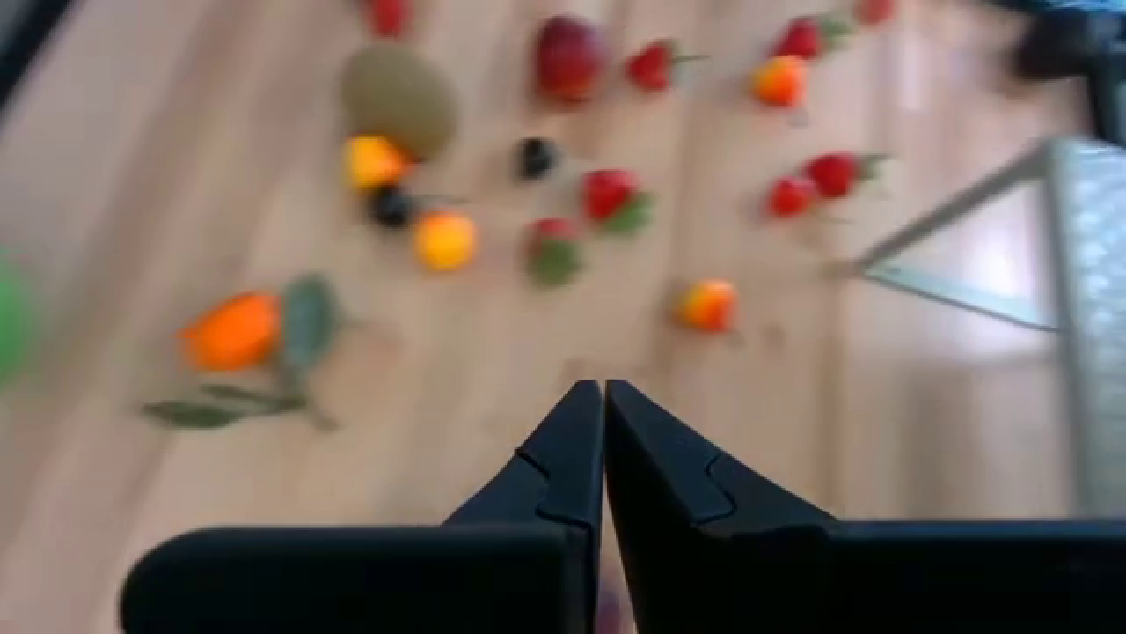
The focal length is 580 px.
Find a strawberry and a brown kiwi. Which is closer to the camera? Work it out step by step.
Strawberry: at (838, 169), depth ≈ 38.1 cm
Brown kiwi: at (396, 90), depth ≈ 30.5 cm
Comparison: 30.5 < 38.1
Closer to the camera: brown kiwi
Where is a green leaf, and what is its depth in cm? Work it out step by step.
Location: (189, 414)
Opposite edges: (143, 409), (235, 420)
Size in pixels = sqrt((235 - 143)^2 + (420 - 409)^2) = 93 px
Real size ≈ 4.2 cm
Depth = focal length * real size / size in pixels = 580 * 4.2 / 93 = 26.2 cm
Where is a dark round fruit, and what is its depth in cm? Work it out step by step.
Location: (393, 203)
Opposite edges: (370, 206), (414, 206)
Size in pixels = 414 - 370 = 44 px
Real size ≈ 2.3 cm
Depth = focal length * real size / size in pixels = 580 * 2.3 / 44 = 30.3 cm
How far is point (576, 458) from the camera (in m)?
0.074
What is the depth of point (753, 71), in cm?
41.8
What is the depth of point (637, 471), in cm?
7.7
